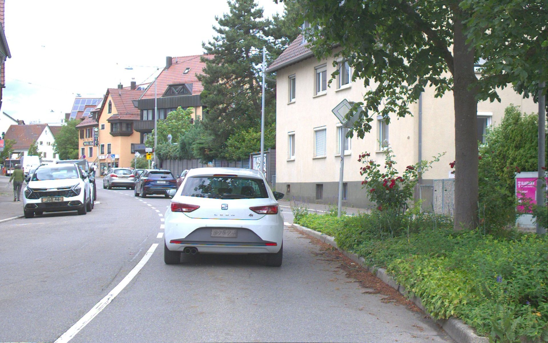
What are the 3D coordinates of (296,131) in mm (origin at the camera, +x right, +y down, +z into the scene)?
(1253, -1858, 49369)

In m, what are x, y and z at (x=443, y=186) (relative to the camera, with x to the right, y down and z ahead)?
(5.82, 0.63, 33.21)

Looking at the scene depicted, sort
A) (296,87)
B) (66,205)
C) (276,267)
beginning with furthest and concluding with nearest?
(296,87) → (66,205) → (276,267)

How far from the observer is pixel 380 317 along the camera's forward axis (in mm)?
9511

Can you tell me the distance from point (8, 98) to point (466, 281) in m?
40.9

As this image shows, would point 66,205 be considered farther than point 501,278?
Yes

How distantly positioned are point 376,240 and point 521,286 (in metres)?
7.87

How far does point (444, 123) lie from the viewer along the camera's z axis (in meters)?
35.2

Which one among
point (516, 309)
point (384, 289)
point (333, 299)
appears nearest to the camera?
point (516, 309)

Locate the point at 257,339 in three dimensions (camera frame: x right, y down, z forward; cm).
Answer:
(-12, 142, 818)

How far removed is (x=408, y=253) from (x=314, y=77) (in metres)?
33.9

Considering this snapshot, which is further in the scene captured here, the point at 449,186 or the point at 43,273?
the point at 449,186

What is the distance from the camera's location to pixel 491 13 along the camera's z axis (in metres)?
9.94

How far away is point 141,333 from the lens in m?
8.42

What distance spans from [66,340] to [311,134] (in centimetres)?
3936

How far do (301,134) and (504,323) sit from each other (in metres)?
41.2

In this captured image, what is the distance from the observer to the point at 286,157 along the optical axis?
5110 centimetres

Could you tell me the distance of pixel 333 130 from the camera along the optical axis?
44.6 m

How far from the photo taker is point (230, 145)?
59873mm

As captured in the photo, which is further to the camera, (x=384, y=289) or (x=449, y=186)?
(x=449, y=186)

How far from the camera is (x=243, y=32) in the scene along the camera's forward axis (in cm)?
5806

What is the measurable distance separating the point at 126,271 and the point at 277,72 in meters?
37.8

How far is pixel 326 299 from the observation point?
35.6 ft
